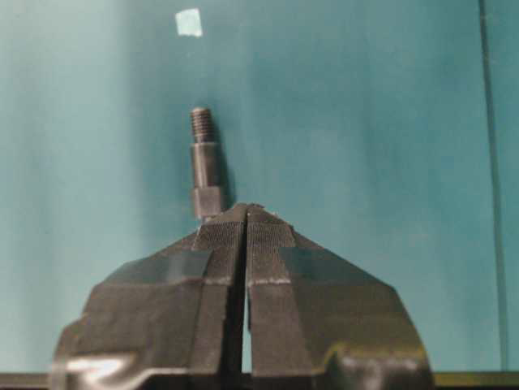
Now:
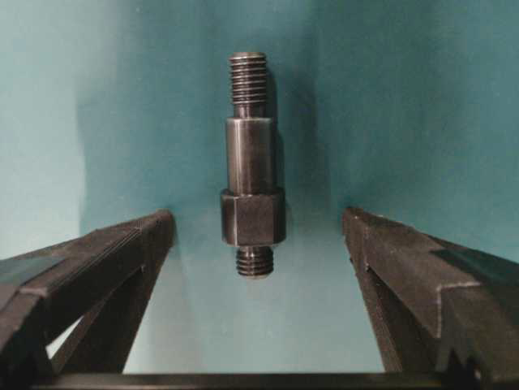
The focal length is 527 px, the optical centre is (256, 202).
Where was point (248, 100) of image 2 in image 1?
[201, 133]
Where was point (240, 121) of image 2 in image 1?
[198, 145]
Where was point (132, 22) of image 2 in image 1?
[135, 97]
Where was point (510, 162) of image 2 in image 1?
[363, 161]
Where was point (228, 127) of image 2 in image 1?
[192, 149]
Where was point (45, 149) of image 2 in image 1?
[86, 172]
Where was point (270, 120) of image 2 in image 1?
[214, 143]
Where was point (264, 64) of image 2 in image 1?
[209, 113]
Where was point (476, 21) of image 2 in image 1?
[329, 82]
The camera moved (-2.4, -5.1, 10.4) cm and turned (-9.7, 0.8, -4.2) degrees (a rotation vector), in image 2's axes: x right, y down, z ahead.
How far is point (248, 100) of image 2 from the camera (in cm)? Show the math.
In image 1: (201, 133)
Lens distortion: small
Without the rotation = (201, 133) rotated by (9.7, -0.8, 4.2) degrees = (200, 35)
Parallax in y = 35 − 100 = -65 px
Pixels from centre = 35 − 202 = -167 px
Depth = (focal length × move down − pixels from centre × move ahead) / parallax = (527 × (-5.1) − (-167) × 10.4) / (-65) = (-2687.7 − (-1736.8)) / (-65) = -950.9 / (-65) = 14.6 cm
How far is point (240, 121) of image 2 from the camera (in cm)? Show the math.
In image 1: (198, 145)
Lens distortion: small
Without the rotation = (198, 145) rotated by (9.7, -0.8, 4.2) degrees = (196, 47)
Parallax in y = 47 − 121 = -74 px
Pixels from centre = 47 − 202 = -155 px
Depth = (focal length × move down − pixels from centre × move ahead) / parallax = (527 × (-5.1) − (-155) × 10.4) / (-74) = (-2687.7 − (-1612)) / (-74) = -1075.7 / (-74) = 14.5 cm
